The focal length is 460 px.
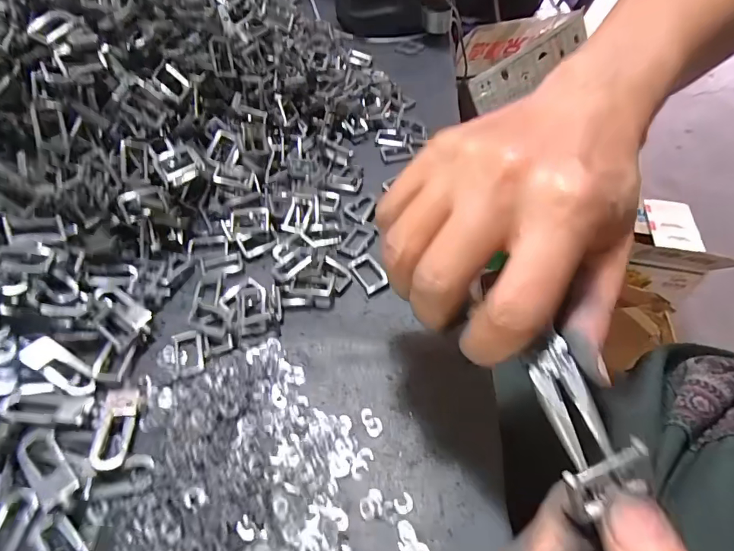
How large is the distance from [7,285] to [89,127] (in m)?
0.11

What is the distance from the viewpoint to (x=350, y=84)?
0.38 metres

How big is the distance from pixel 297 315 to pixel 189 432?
0.271ft

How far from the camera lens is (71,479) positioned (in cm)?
19.3

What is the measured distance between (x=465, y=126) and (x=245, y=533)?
0.19 metres

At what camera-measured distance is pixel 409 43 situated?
0.49 metres

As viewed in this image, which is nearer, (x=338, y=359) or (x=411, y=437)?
(x=411, y=437)

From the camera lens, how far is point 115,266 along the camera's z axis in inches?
10.71

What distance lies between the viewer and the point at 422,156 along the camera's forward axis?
0.19 metres

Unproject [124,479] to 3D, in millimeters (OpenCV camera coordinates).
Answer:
(-107, 90, 201)

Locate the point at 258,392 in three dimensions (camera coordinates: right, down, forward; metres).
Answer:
(-0.054, 0.059, 0.230)

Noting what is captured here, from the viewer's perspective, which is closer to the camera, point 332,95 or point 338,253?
point 338,253

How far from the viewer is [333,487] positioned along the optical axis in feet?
0.66

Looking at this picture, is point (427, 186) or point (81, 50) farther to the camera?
point (81, 50)

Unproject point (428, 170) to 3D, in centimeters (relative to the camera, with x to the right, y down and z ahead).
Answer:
(2.5, -4.2, 18.4)

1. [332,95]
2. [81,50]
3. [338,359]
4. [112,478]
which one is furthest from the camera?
[332,95]

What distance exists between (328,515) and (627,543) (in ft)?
0.38

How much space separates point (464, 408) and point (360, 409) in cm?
5.1

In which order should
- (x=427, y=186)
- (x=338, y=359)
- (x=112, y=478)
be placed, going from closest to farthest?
(x=427, y=186) < (x=112, y=478) < (x=338, y=359)

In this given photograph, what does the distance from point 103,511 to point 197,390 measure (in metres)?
0.06

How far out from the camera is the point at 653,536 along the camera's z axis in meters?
0.12

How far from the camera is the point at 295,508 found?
194 millimetres

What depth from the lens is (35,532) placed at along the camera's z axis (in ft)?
0.61
